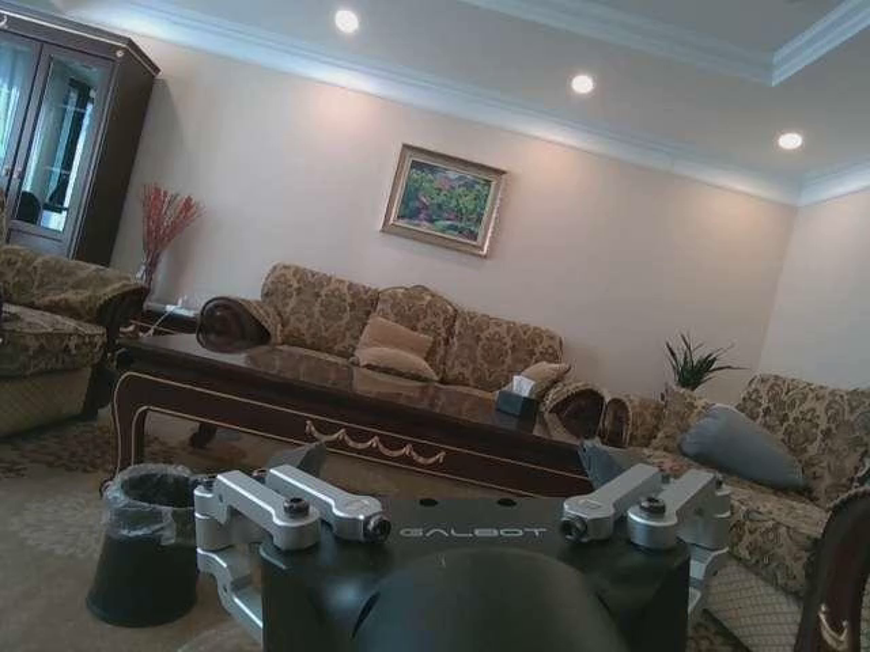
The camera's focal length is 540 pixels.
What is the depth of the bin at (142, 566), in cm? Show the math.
Real size ~ 35.6 cm
Edges: (142, 463), (142, 626)
Size in pixels = 626 - 463 = 163 px
Distance = focal length * real size / size in pixels = 540 * 35.6 / 163 = 117.9 cm
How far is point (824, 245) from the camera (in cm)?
370.0
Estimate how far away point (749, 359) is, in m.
4.029
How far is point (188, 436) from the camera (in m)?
2.510
